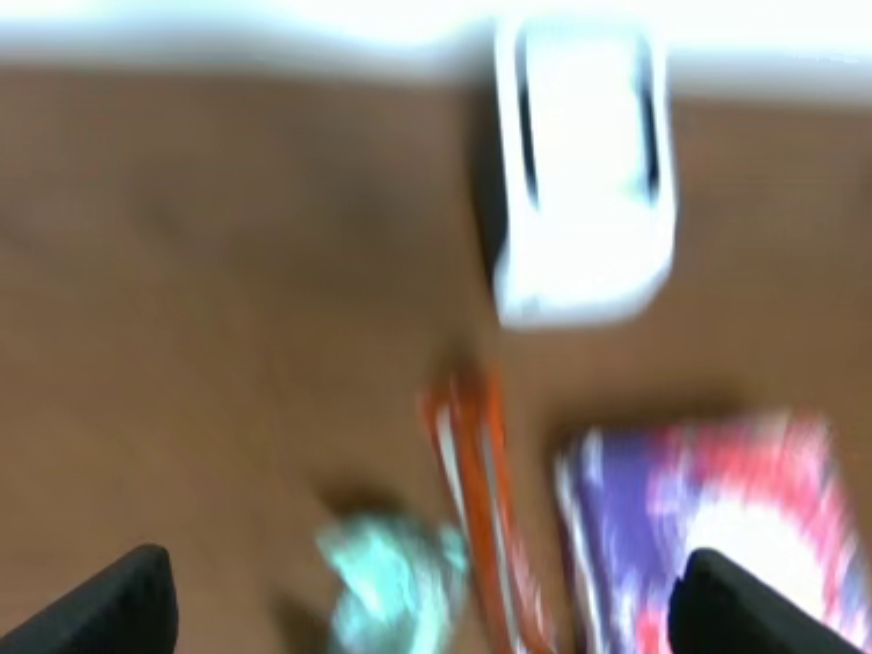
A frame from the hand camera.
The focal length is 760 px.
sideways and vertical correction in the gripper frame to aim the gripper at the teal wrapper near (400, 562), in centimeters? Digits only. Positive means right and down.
[-0.7, 14.3]
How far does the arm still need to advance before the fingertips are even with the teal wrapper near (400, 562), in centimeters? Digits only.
15.5
